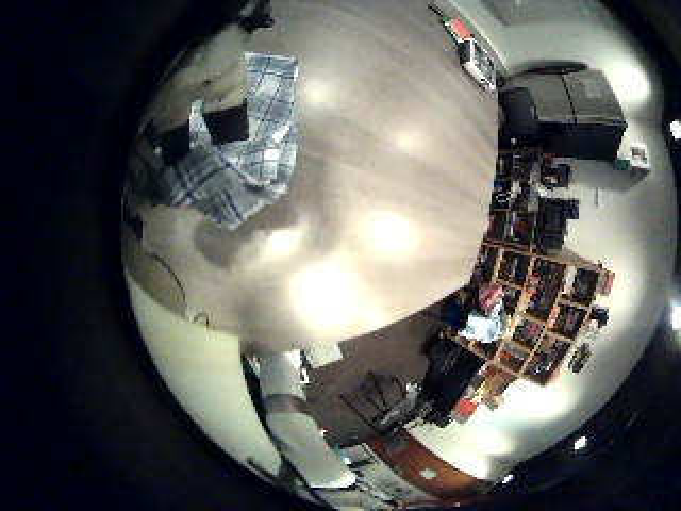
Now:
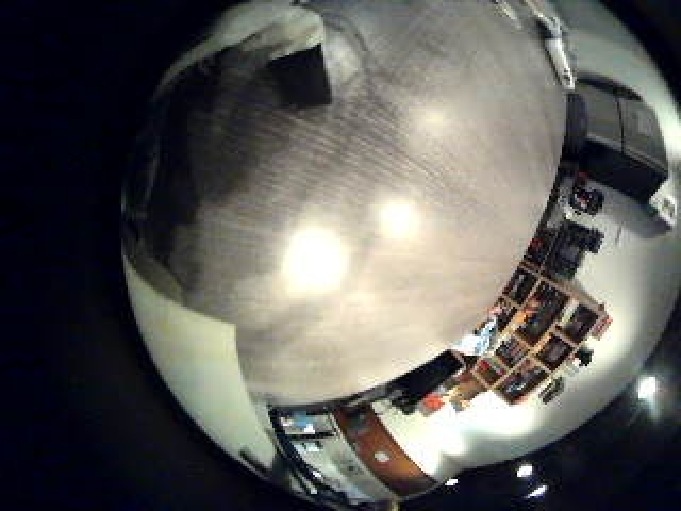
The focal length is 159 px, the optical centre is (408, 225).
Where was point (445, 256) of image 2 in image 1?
[415, 188]
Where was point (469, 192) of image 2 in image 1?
[417, 159]
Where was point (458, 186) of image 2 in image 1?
[411, 156]
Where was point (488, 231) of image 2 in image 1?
[436, 180]
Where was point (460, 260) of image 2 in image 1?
[424, 193]
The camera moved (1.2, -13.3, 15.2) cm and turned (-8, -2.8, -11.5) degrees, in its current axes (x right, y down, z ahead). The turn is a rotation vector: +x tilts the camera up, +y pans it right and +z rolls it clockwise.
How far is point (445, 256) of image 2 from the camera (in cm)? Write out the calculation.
Match in image 1: (415, 188)
Lens distortion: small
Corrected for the turn = (415, 188) rotated by (8, 2.8, 11.5) degrees = (433, 167)
Disparity in y = 167 − 256 = -89 px
Pixels from centre = 167 − 225 = -58 px
Depth = (focal length × move down − pixels from centre × move ahead) / disparity = (159 × (-13.3) − (-58) × 15.2) / (-89) = (-2114.7 − (-881.6)) / (-89) = -1233.1 / (-89) = 13.9 cm
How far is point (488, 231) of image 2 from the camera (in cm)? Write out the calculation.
Match in image 1: (436, 180)
Lens distortion: small
Corrected for the turn = (436, 180) rotated by (8, 2.8, 11.5) degrees = (457, 162)
Disparity in y = 162 − 231 = -69 px
Pixels from centre = 162 − 225 = -63 px
Depth = (focal length × move down − pixels from centre × move ahead) / disparity = (159 × (-13.3) − (-63) × 15.2) / (-69) = (-2114.7 − (-957.6)) / (-69) = -1157.1 / (-69) = 16.8 cm
